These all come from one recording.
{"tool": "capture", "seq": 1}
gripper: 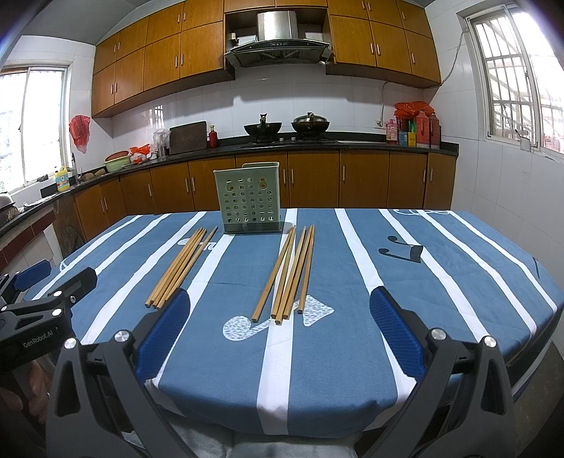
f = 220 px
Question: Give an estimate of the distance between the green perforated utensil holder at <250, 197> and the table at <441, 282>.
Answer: 38.9 cm.

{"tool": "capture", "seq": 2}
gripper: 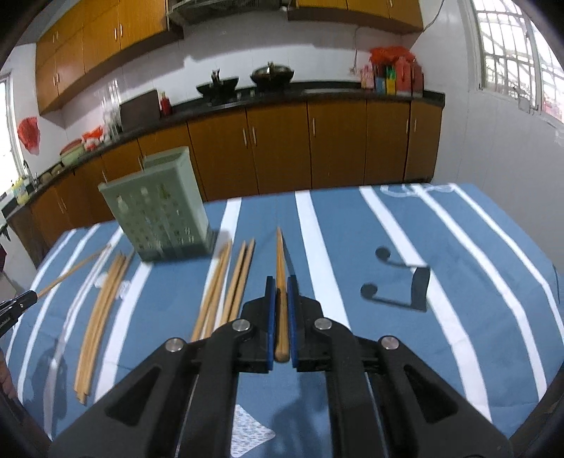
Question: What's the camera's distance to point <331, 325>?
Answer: 7.3 cm.

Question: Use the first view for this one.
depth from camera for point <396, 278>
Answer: 29.5 cm.

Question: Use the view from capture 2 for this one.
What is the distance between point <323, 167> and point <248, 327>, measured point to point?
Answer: 149.5 cm.

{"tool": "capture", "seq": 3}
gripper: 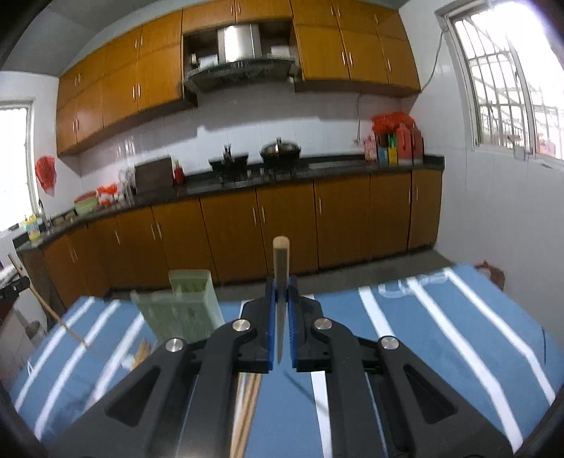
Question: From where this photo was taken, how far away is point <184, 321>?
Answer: 28.3 cm.

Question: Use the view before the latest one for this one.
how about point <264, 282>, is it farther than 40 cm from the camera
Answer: No.

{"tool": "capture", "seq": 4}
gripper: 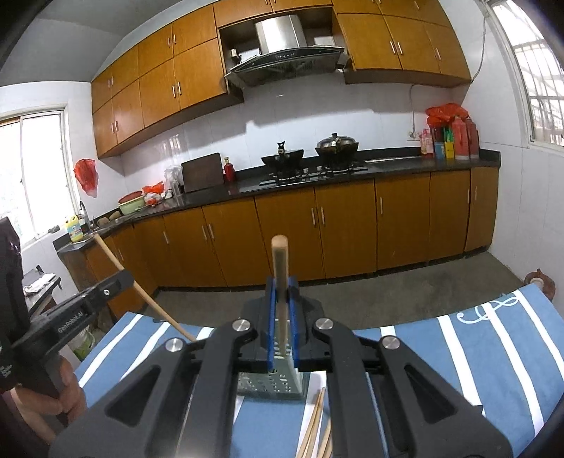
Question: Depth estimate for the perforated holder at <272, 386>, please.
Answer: 25.3 cm.

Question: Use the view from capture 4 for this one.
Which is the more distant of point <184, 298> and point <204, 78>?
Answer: Point <184, 298>.

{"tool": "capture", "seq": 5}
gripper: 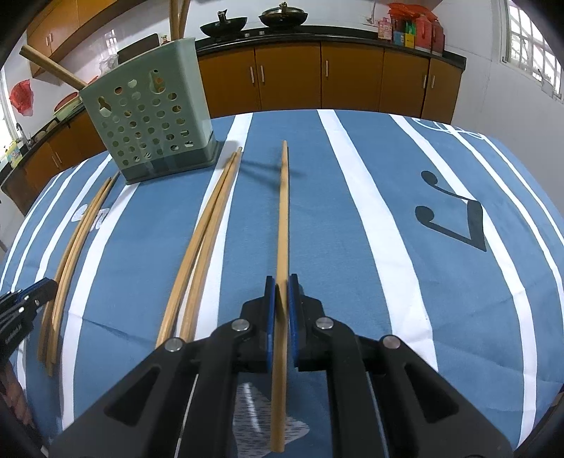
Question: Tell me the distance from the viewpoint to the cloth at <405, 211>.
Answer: 16.4 cm.

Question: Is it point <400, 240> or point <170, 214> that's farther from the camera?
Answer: Point <170, 214>.

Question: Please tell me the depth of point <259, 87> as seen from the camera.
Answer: 108.6 cm.

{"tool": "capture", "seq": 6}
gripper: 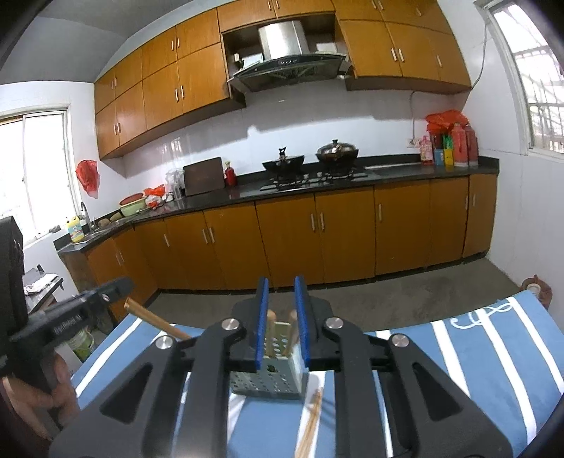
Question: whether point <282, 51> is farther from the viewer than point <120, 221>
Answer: No.

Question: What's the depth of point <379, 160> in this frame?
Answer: 166.7 cm.

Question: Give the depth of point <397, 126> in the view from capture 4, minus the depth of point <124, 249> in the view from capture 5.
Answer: 136.9 cm.

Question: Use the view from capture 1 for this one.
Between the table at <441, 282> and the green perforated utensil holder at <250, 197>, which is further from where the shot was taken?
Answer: The green perforated utensil holder.

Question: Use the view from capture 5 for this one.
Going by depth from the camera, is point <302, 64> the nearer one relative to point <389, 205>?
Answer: No.

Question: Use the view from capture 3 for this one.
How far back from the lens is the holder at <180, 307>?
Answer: 27.0 cm.

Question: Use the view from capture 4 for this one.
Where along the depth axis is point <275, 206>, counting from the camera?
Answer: 135.5 cm.

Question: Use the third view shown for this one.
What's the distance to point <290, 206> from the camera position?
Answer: 142.7 cm.

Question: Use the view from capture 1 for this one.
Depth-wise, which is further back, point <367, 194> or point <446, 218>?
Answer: Point <367, 194>.

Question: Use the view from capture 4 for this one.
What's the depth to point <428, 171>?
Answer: 113.2 cm.

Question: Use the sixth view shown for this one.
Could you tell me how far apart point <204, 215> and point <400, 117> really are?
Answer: 181.4 cm.

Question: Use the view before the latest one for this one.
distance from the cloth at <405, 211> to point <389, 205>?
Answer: 1.6 cm.

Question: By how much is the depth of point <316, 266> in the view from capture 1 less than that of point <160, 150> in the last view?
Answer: 156.3 cm.

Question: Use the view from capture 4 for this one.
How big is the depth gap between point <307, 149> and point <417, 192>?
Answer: 52.9 cm.

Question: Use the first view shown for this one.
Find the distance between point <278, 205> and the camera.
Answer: 45.0 cm.

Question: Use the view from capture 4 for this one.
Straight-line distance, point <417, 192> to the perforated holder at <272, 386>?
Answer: 138.4 cm.

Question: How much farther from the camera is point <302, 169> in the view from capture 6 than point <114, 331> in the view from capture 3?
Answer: 136.9 cm.

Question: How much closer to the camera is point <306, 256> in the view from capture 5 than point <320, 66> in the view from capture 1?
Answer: 150.3 cm.

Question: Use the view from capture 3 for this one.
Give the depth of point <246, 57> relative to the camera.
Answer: 114.4 cm.

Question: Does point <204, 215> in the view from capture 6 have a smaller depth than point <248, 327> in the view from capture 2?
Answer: No.

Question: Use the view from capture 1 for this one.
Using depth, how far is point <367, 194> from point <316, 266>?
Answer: 143.9 cm.

